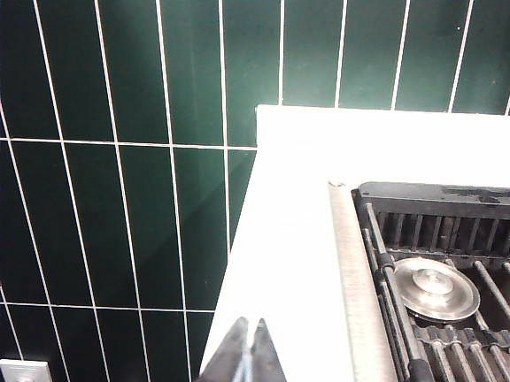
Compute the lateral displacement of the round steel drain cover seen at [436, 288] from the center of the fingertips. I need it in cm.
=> right by 14.2
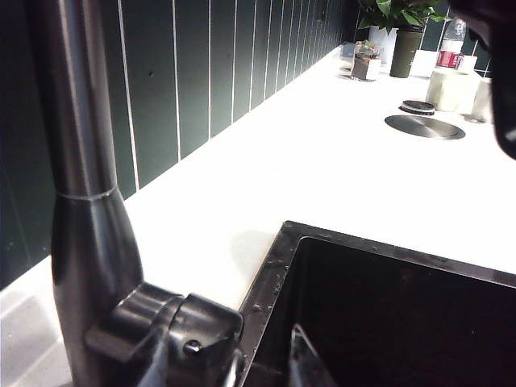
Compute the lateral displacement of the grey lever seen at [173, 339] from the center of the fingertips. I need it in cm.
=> left by 3.1
